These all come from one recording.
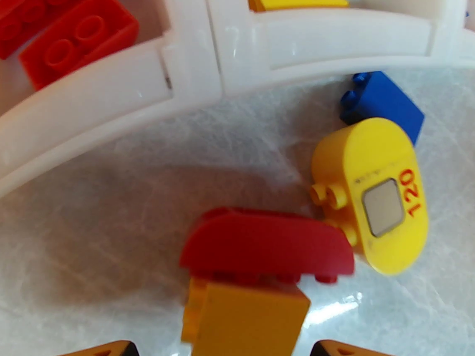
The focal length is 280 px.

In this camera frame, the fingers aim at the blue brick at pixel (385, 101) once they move up.
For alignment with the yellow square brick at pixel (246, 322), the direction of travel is right.
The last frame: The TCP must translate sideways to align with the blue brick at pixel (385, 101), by 85 millimeters right.
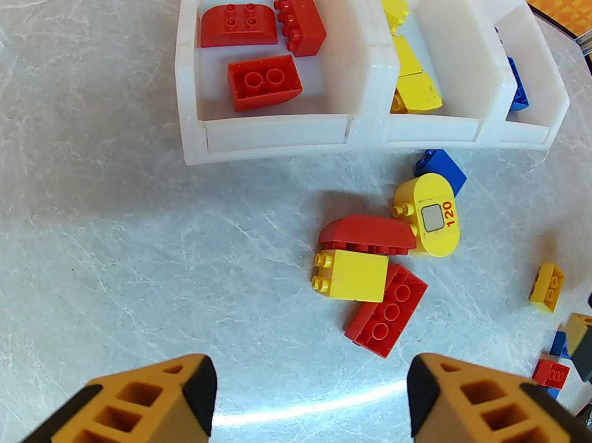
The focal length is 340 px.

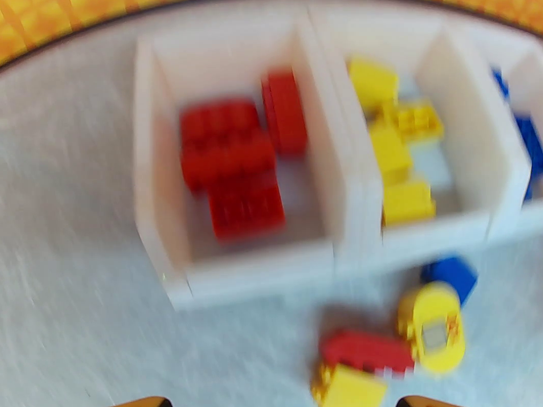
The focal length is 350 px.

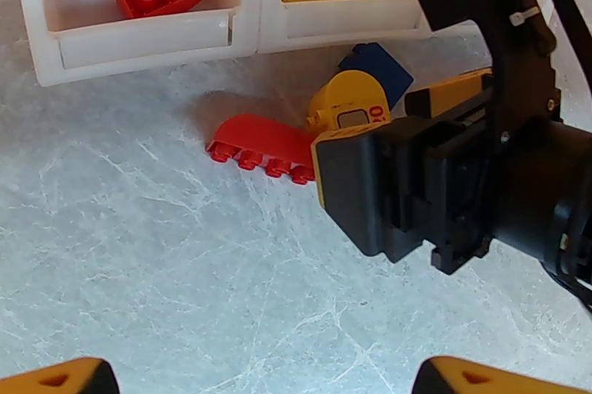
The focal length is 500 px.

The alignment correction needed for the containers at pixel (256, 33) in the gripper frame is 15 millimeters right and 10 millimeters up.
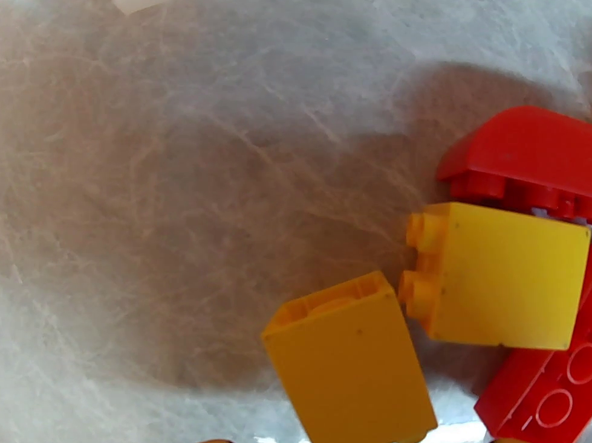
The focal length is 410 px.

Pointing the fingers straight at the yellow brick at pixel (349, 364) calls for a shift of 5 millimeters right and 19 millimeters up.
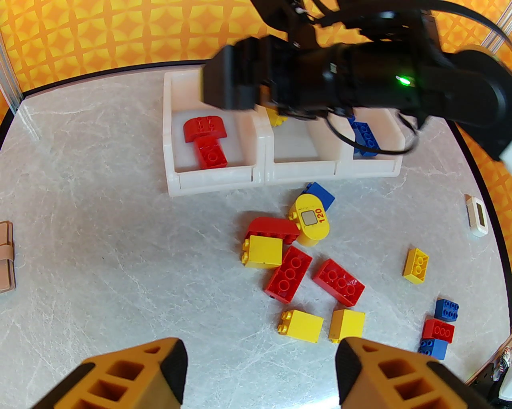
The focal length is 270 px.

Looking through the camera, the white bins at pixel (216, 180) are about 324 millimeters away.
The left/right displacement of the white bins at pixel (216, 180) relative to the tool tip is 30 millimeters left.
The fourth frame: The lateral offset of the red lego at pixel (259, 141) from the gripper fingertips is 15 millimeters right.
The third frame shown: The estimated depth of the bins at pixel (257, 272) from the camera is 204 millimeters.
